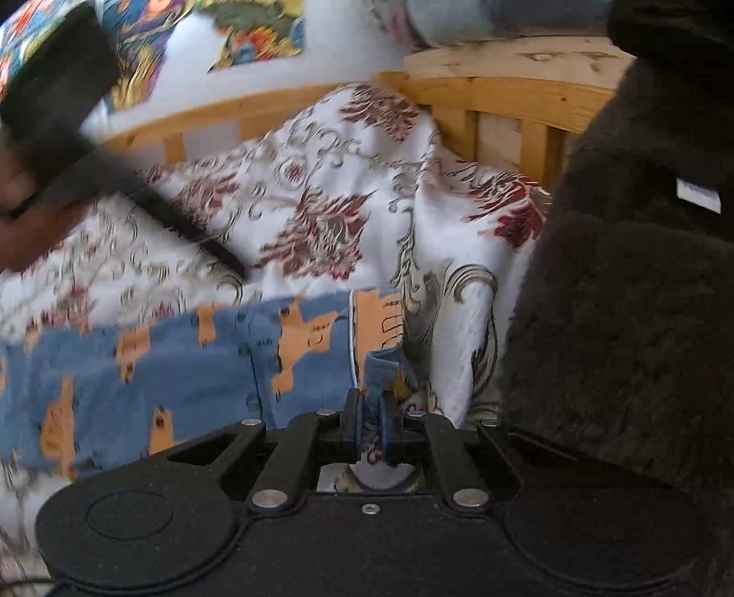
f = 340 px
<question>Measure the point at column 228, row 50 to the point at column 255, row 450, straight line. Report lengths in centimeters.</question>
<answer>89.2</answer>
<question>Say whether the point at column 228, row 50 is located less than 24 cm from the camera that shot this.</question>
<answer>No.</answer>
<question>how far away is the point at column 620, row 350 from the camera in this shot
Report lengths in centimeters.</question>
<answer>8.6</answer>
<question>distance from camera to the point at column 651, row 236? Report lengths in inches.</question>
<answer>3.7</answer>
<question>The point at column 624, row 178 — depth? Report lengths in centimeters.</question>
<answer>13.4</answer>
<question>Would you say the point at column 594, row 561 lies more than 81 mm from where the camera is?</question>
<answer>No.</answer>
